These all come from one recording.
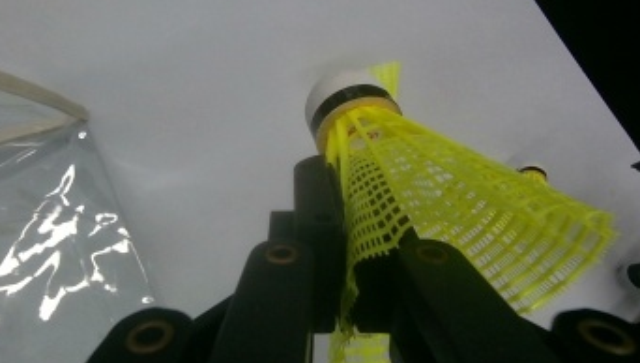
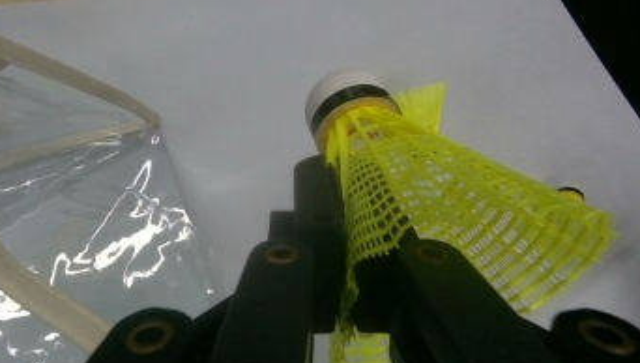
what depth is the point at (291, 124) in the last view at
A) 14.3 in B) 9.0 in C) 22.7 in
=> A)
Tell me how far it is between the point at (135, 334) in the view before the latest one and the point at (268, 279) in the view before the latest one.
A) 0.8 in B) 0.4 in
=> A)
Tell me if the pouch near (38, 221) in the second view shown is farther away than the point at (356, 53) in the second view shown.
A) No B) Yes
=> A)
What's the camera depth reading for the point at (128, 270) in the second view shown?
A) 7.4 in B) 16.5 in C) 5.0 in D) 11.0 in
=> D)
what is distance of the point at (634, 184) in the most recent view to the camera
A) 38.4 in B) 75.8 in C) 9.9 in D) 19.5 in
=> D)
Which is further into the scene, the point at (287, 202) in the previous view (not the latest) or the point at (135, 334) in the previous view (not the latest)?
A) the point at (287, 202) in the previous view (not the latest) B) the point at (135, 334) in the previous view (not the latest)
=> A)
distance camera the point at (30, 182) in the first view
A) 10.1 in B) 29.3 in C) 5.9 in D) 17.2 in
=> A)
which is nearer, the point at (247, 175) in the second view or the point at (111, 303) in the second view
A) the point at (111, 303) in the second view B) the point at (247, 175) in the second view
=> A)
